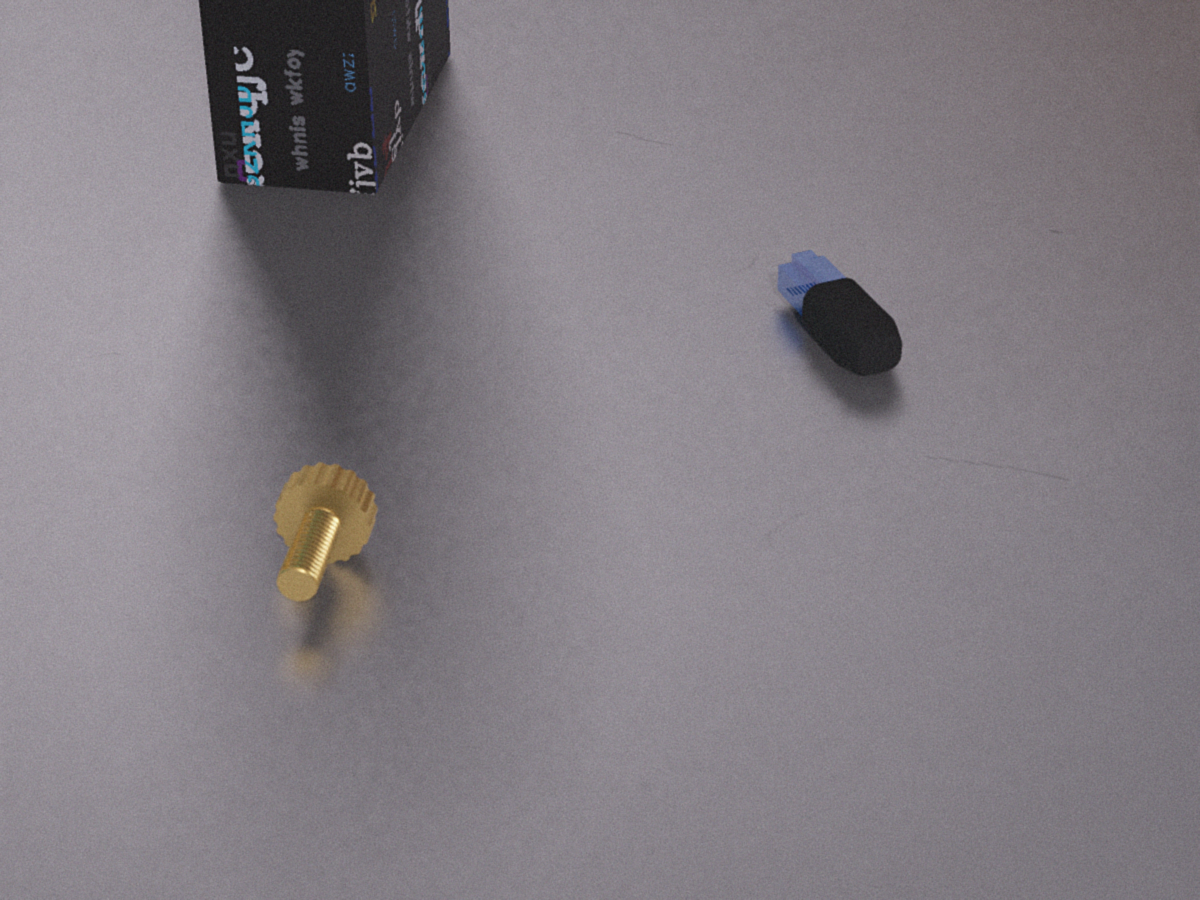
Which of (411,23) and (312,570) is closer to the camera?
(312,570)

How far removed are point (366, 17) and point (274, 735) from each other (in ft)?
0.701

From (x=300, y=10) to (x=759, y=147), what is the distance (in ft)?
0.411

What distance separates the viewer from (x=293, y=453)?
51.0cm

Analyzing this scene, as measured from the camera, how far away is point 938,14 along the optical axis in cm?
69.8

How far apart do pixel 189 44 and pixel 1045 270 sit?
0.257m

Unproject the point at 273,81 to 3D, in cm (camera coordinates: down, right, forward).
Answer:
(-9.0, -8.0, 59.4)

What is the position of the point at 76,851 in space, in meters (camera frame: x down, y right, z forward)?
(0.068, -0.088, 0.410)

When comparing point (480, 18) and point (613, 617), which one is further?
point (480, 18)

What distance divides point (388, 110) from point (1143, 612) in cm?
24.5

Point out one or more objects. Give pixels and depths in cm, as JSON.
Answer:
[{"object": "plug", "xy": [840, 314], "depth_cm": 53.4}]

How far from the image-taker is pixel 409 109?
0.633 metres

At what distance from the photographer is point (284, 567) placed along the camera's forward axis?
1.494 ft

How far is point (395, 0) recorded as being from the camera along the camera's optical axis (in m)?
0.608

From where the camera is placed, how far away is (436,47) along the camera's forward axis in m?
0.658

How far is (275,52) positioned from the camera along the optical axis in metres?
0.589

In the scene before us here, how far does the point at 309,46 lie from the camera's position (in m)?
0.587
